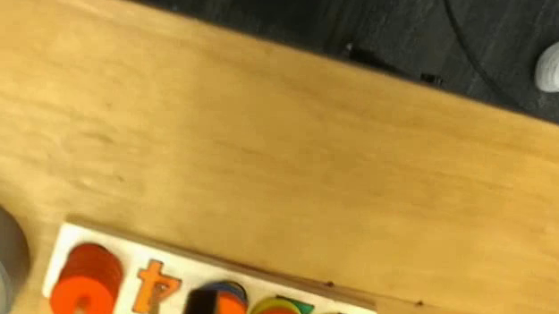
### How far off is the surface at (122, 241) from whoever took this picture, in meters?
In camera coordinates, the surface at (122, 241) has a depth of 0.406 metres.

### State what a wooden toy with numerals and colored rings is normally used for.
Learning numbers and counting

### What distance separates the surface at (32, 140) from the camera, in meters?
Relative to the camera, the surface at (32, 140) sits at a depth of 0.394 metres.

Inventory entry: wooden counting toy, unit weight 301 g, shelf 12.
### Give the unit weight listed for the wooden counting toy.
The listed unit weight is 301 g.

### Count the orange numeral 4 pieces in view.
There is one orange numeral 4 in view.

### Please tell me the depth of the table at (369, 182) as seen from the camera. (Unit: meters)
The table at (369, 182) appears at a camera distance of 0.428 metres.

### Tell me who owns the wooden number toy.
The photo can't show who owns it.

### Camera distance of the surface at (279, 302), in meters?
The camera's distance to the surface at (279, 302) comes out to 0.424 metres.

